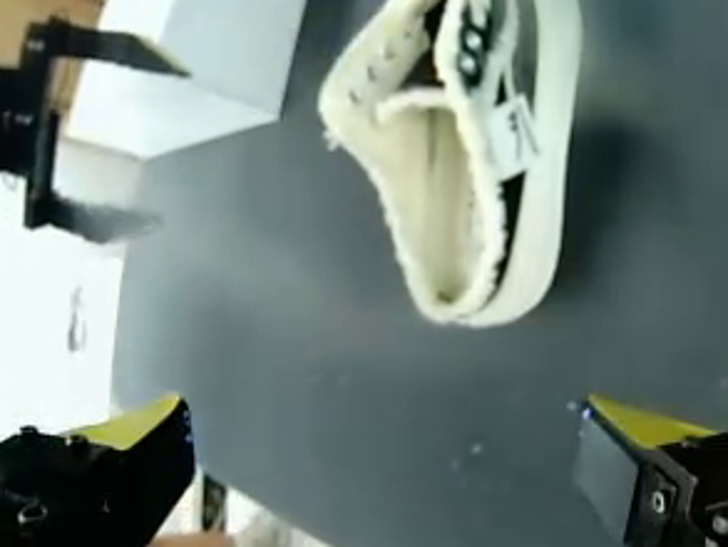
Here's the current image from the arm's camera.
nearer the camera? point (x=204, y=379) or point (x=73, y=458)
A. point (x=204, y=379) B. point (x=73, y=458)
B
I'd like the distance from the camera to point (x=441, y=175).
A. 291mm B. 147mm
A
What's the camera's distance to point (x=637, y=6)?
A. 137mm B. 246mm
B
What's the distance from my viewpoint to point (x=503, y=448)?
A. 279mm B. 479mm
A
